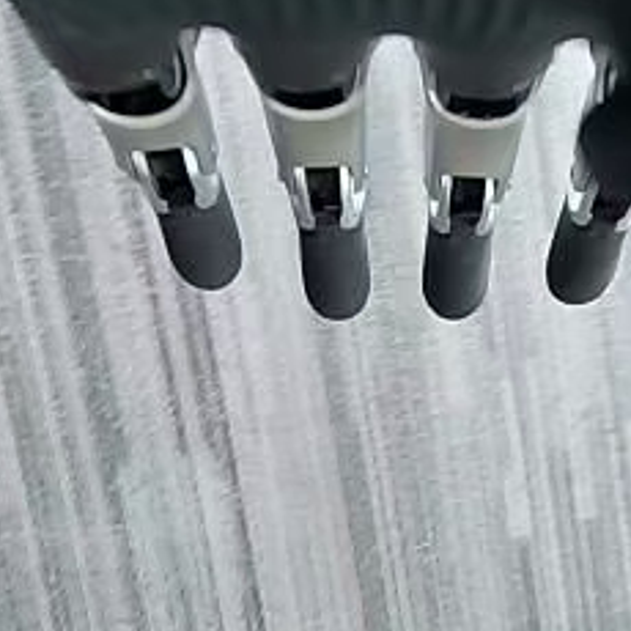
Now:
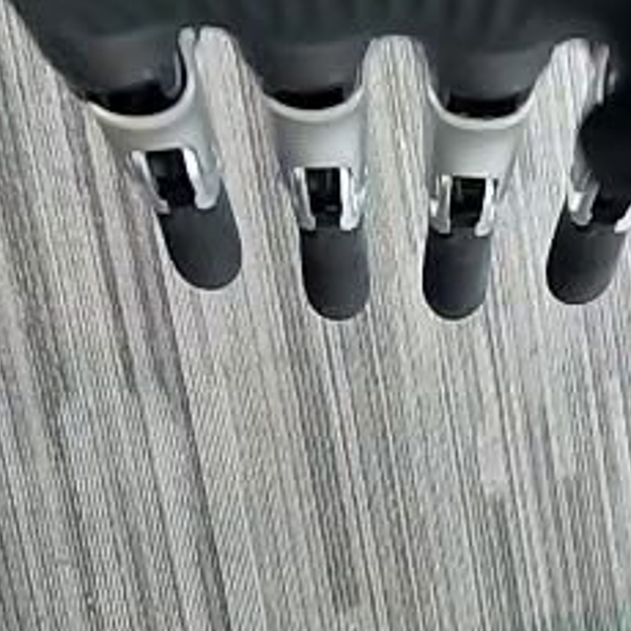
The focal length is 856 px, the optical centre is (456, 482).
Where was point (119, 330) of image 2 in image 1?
[171, 396]
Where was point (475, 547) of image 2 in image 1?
[501, 591]
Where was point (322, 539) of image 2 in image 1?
[358, 588]
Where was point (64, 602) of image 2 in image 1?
out of view
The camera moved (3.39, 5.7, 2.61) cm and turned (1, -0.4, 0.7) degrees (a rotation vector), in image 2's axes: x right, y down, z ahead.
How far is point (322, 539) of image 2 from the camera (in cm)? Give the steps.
In image 1: (358, 588)
Lens distortion: small
With the camera's turn undone = (358, 588) rotated by (-1, 0.4, -0.7) degrees = (365, 604)
Disparity in y = 604 − 539 = 65 px
Pixels from centre = 604 − 482 = 122 px
Depth = (focal length × move down − pixels from centre × move ahead) ÷ disparity = (856 × 5.7 − 122 × 2.61) ÷ 65 = (4879.2 − 318.42) ÷ 65 = 4560.78 ÷ 65 = 70.2 cm
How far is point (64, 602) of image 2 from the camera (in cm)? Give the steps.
In image 1: out of view, so can't triangulate
Estimated depth ≈ 59.0 cm
